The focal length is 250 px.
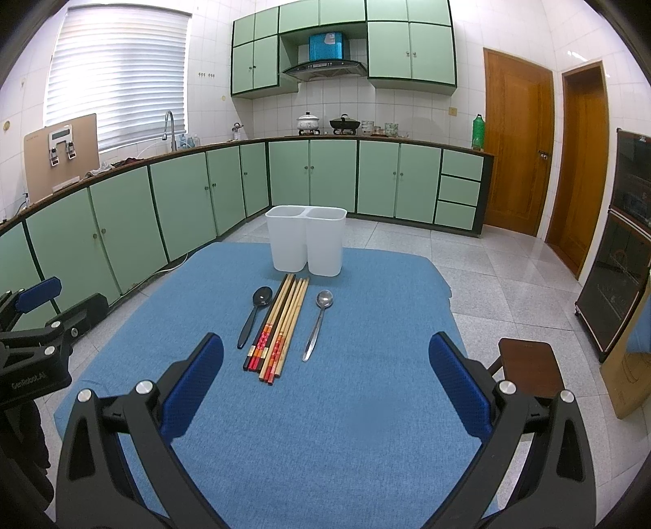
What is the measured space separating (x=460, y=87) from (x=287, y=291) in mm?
2623

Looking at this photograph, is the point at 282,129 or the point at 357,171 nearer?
the point at 357,171

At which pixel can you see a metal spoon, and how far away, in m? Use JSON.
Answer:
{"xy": [318, 322], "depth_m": 0.377}

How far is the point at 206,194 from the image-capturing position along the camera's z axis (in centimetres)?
162.7

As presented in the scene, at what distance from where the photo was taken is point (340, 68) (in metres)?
1.773

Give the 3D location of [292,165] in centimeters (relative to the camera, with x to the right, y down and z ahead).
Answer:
(-32.7, -97.4, 225.4)

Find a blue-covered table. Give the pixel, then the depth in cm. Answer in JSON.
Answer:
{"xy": [366, 407], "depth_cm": 25.3}

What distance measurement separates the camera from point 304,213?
1.518 ft

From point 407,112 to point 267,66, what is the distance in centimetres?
149.1

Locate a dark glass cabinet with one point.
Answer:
[619,261]

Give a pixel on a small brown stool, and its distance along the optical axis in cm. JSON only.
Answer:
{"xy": [529, 366], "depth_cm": 52.3}

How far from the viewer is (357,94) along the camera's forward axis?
2139 millimetres

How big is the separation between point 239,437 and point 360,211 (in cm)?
220.0

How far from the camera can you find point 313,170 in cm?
221.3

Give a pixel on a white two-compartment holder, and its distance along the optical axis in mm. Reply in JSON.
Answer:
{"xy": [306, 243], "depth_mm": 476}

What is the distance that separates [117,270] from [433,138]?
111.28 inches

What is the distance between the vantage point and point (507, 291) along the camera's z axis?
4.132 ft

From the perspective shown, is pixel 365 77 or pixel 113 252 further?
pixel 365 77

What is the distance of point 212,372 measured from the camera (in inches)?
3.57

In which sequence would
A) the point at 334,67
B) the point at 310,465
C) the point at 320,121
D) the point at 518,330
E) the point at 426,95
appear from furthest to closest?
1. the point at 320,121
2. the point at 426,95
3. the point at 334,67
4. the point at 518,330
5. the point at 310,465

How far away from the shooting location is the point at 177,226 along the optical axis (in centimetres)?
144.8

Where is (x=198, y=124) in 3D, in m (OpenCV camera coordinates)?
(-1.243, -1.374, 1.899)

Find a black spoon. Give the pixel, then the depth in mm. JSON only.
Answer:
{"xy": [254, 315], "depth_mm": 376}
